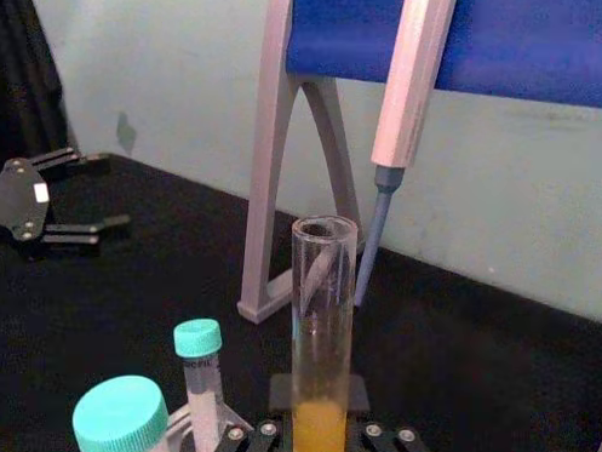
Question: If I'm looking through this camera, how far away is the surface at (124, 137)?
Answer: 81.6 cm

Question: Quick one: depth of the surface at (219, 3)?
Answer: 54.9 cm

Question: How far into the scene is the surface at (149, 365), counting from the camera?
Answer: 37.0 cm

Question: Between the surface at (124, 137) and the surface at (280, 284), how far is it?
Answer: 51.2 cm

Question: Looking at this photo, what's the depth of the surface at (244, 152)?
Answer: 62.3 cm

Question: How long would a straight line from the surface at (219, 3) to the surface at (405, 79) be?
Answer: 36.9 cm

Question: What distance is the surface at (280, 284) from the camera at?
Answer: 44.4 cm

